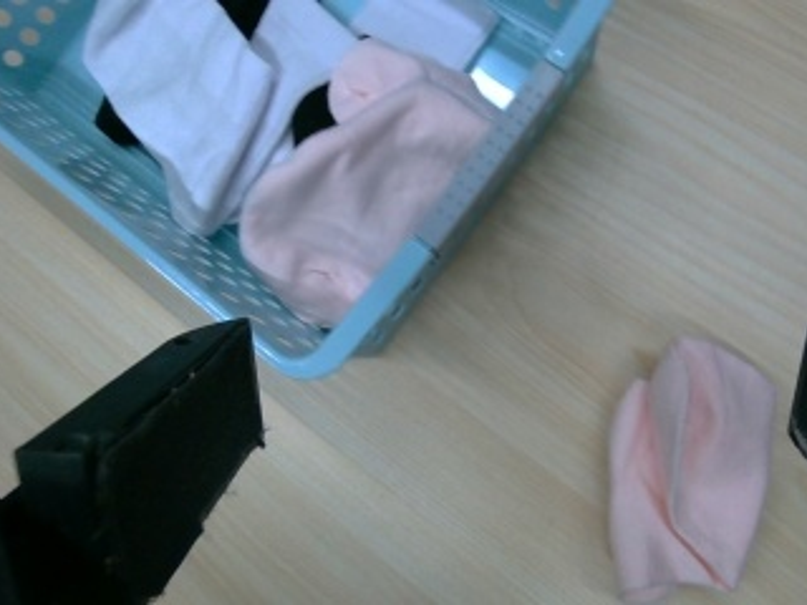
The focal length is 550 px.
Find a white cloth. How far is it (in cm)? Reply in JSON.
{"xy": [435, 28], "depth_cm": 28.7}
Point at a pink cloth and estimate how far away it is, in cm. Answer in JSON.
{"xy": [694, 417], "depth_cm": 24.8}
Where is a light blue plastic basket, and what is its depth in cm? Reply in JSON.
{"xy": [16, 81], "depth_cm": 31.2}
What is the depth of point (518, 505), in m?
0.255
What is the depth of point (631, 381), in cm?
25.6
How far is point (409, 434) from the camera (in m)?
0.266
